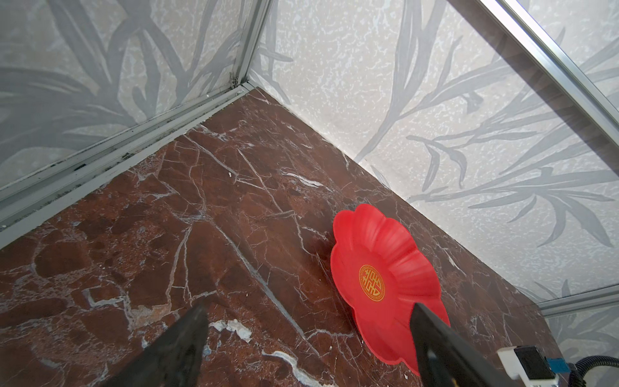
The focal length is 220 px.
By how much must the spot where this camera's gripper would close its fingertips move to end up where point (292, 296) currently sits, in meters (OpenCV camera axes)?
(-0.021, 0.085, 0.210)

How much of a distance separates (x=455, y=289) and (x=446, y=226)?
0.716ft

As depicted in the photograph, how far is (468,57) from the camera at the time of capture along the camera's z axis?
1.481 ft

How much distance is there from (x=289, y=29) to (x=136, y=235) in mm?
504

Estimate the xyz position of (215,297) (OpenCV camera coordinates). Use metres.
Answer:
(-0.109, 0.116, 0.256)

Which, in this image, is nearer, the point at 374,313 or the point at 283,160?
the point at 374,313

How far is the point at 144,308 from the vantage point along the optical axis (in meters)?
0.218

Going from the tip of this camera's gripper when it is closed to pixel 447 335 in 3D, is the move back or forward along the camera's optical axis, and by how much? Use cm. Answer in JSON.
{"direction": "back", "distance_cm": 2.1}

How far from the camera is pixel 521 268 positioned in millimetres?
698

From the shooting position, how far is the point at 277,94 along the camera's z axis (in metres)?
0.605

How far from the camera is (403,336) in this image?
0.345m

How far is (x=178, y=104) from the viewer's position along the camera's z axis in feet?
1.477

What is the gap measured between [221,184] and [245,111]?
202 millimetres

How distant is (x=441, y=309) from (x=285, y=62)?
603mm

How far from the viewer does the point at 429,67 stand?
0.479m

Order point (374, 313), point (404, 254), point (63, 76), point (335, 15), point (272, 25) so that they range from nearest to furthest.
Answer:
point (63, 76), point (374, 313), point (404, 254), point (335, 15), point (272, 25)

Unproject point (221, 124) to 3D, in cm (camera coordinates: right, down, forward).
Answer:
(-16.7, -12.3, 41.7)

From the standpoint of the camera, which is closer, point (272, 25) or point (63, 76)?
point (63, 76)

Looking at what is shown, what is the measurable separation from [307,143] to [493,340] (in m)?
0.603

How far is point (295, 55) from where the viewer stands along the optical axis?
53.7cm

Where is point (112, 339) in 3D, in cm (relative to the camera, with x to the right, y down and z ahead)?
(-17.7, 12.4, 19.6)

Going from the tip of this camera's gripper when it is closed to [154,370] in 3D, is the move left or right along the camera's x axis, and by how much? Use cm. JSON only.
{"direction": "left", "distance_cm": 4.5}

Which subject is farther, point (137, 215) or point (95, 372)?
point (137, 215)

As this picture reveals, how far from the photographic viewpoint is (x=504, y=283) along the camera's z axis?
0.687 meters

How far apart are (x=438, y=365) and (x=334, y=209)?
37.8 centimetres

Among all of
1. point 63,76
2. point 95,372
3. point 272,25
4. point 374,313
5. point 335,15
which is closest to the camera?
point 95,372

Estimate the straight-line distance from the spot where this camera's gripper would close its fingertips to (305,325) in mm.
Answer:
229
